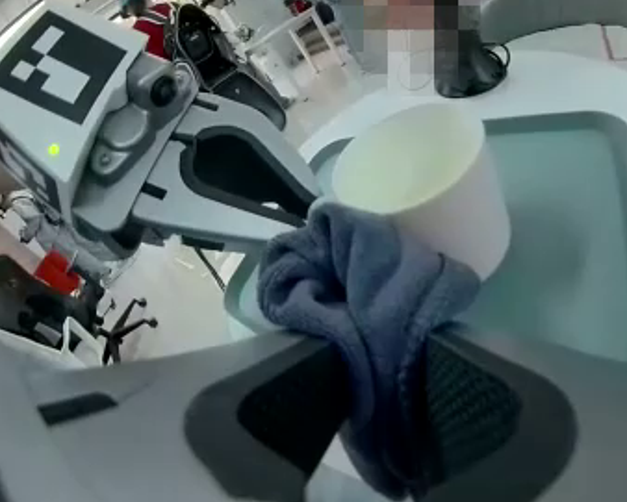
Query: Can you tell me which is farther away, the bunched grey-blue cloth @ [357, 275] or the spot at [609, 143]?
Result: The spot at [609, 143].
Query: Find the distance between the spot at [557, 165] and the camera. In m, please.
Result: About 0.156 m.
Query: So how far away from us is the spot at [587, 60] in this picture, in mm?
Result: About 168 mm.
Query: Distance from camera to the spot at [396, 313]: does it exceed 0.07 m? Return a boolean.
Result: True
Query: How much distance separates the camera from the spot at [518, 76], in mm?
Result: About 225 mm.
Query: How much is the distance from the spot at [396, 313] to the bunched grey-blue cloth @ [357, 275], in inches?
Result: About 0.7 in.
